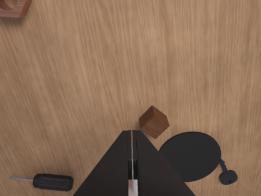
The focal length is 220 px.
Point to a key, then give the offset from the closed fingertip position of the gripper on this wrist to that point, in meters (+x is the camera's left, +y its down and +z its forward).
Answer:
(227, 175), offset (-0.145, 0.092, 0.203)

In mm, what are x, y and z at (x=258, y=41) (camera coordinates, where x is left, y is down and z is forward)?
(-142, -63, 246)

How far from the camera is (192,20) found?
0.235m

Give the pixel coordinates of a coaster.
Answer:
(191, 154)

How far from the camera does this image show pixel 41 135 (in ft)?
0.975

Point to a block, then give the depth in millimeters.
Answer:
(153, 122), 261 millimeters

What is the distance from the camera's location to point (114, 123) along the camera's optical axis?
0.291m

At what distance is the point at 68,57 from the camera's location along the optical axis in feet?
0.818

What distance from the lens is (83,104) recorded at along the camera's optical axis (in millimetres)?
277

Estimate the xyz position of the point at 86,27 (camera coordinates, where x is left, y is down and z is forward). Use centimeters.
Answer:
(4.7, -7.5, 23.5)

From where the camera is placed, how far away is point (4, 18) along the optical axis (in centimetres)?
22.9

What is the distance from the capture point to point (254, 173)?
0.338 meters

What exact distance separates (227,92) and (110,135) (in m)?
0.162

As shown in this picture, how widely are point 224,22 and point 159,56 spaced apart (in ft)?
0.253

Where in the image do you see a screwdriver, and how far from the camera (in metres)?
(50,182), 0.313 metres

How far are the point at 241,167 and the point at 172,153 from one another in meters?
0.113

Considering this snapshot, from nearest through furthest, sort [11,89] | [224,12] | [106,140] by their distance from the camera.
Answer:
1. [224,12]
2. [11,89]
3. [106,140]

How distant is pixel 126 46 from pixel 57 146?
169 millimetres

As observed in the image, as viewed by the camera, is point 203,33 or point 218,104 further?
point 218,104

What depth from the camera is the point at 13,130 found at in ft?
0.959

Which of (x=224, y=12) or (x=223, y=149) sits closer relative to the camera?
(x=224, y=12)
